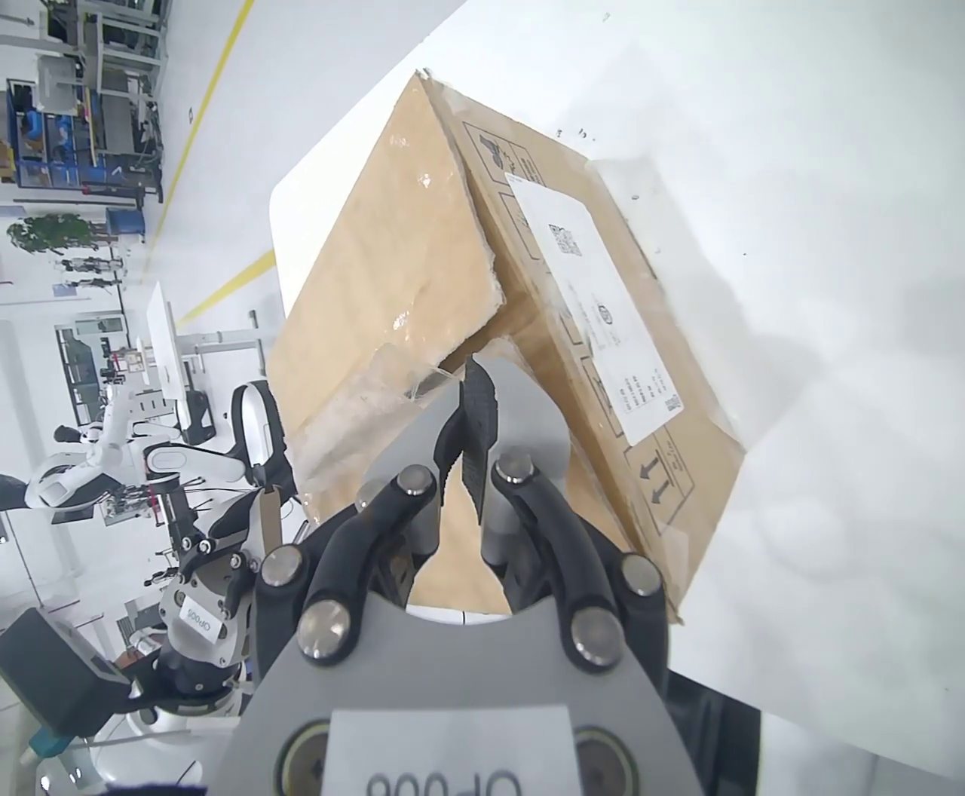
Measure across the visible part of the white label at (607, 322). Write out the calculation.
Actual size: about 13.0 cm
Opposite edges: (545, 187), (657, 428)
Size in the image = sqrt((657 - 545)^2 + (428 - 187)^2) = 266 px
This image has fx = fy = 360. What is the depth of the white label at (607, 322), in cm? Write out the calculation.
Distance = focal length * actual size / size in the image = 360 * 13.0 / 266 = 17.6 cm
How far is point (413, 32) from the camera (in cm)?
111.5
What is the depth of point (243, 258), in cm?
251.5
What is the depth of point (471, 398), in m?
0.107
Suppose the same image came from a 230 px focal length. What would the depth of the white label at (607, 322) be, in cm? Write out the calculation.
Distance = focal length * actual size / size in the image = 230 * 13.0 / 266 = 11.2 cm
